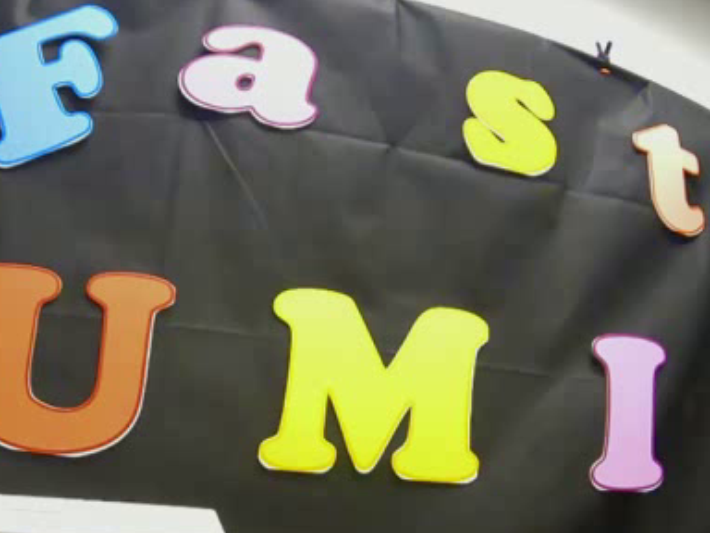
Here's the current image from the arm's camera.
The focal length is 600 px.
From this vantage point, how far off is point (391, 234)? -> 34.9 inches.
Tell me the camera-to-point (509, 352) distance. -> 35.0 inches.
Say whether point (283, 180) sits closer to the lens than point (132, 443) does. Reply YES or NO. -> NO.
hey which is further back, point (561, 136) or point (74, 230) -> Point (561, 136).
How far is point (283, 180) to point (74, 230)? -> 12.2 inches.
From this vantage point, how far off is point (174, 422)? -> 28.9 inches.
